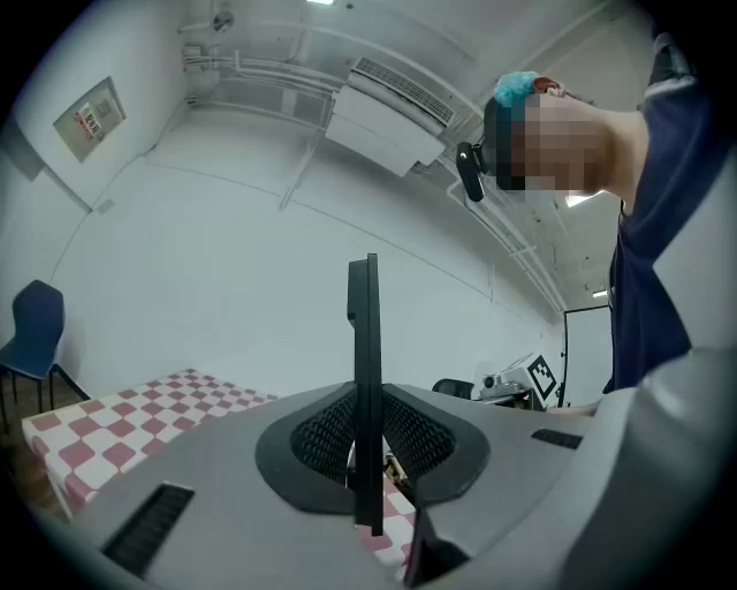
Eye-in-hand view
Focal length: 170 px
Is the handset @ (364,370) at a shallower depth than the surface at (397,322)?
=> yep
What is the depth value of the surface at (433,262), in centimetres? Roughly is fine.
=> The depth is 168 centimetres.
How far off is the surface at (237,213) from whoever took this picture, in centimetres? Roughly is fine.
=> Around 105 centimetres.
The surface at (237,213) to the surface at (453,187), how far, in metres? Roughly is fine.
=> They're about 1.87 metres apart.
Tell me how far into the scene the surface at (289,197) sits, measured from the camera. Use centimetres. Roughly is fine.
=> Close to 122 centimetres.
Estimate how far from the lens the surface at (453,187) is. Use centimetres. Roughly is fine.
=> It's 141 centimetres away.
